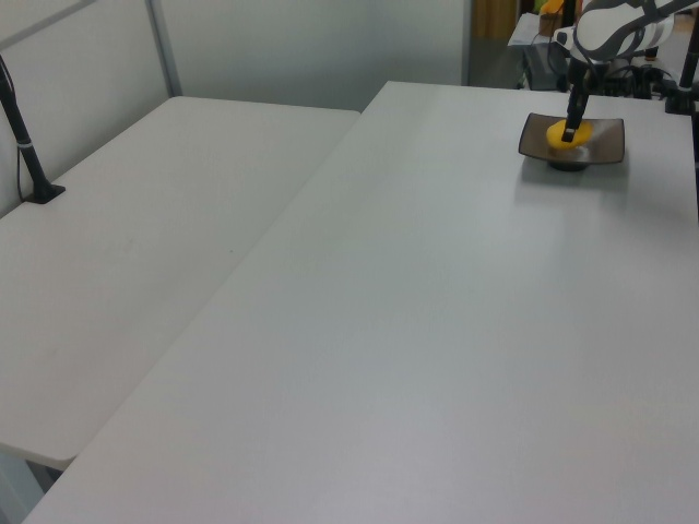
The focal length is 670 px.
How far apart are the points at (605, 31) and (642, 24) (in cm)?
6.4
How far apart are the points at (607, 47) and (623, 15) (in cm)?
5.9
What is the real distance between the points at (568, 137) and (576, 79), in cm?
12.8
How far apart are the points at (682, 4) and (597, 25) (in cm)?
14.3
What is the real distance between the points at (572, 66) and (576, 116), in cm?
9.9
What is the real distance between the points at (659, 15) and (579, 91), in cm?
29.5
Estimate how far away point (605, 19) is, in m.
1.123
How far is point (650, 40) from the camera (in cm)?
117.5
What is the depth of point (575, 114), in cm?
135.2
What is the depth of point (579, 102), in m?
1.340
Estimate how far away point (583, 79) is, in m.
1.326
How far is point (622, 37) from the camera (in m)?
1.120
